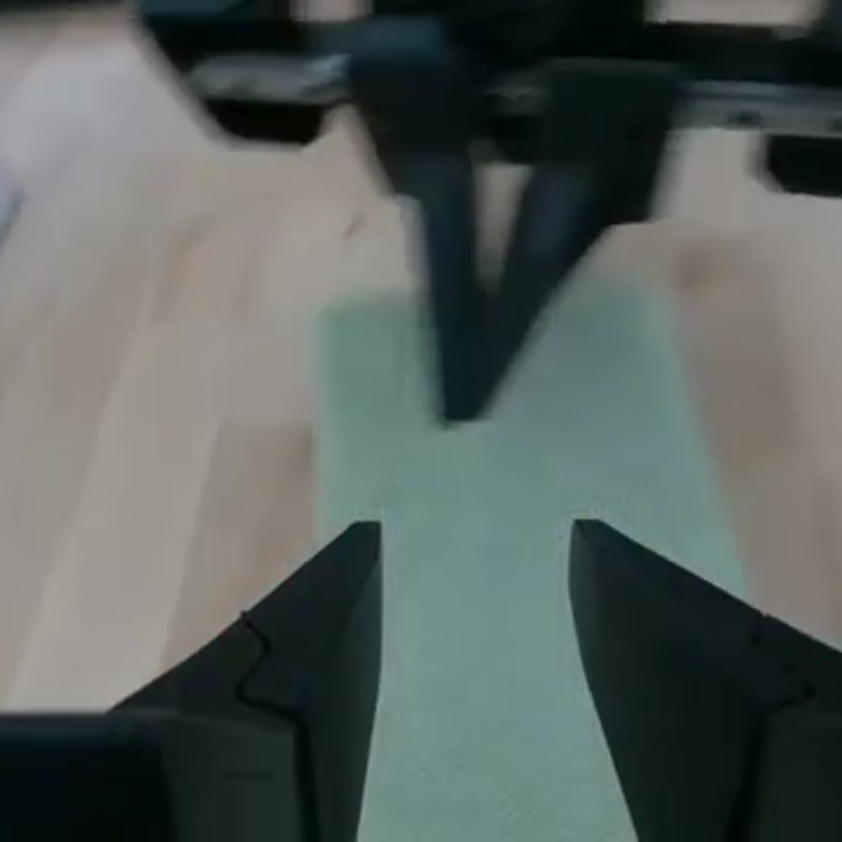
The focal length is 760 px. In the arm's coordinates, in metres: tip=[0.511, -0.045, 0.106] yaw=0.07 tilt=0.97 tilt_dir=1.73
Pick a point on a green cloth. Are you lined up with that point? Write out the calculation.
Green cloth: pixel (489, 768)
Spot straight below the gripper: (506, 734)
Gap right in the image ≈ -0.006 m
Gap up in the image ≈ -0.008 m
Image right, in the arm's axes = (cos(yaw), sin(yaw)) = (cos(0.07), sin(0.07)) = (0.998, 0.070)
Image up, in the arm's axes = (-sin(yaw), cos(yaw)) = (-0.070, 0.998)
Move = gap right × image right + gap up × image up = -0.006 × (0.998, 0.070) + (-0.008) × (-0.070, 0.998) = (-0.005, -0.008) m
Target = tip + move = (0.511, -0.045) + (-0.005, -0.008) = (0.506, -0.053) m
Length of the move = √((-0.005)² + (-0.008)²) = 0.009 m
Lined up (within 0.02 m)? 0.009 < 0.02, so yes
